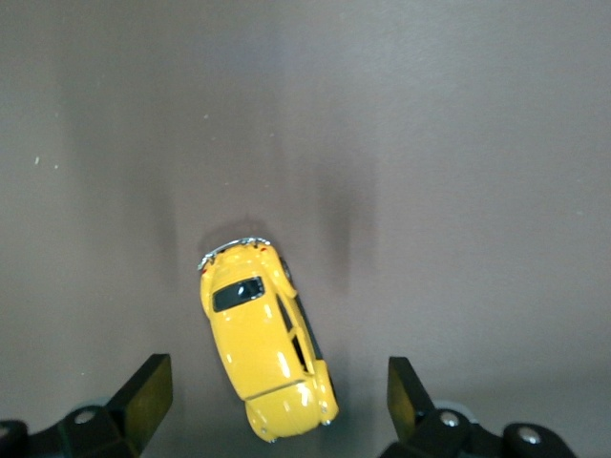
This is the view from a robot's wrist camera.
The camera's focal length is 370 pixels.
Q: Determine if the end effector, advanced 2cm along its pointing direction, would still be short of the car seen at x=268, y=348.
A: no
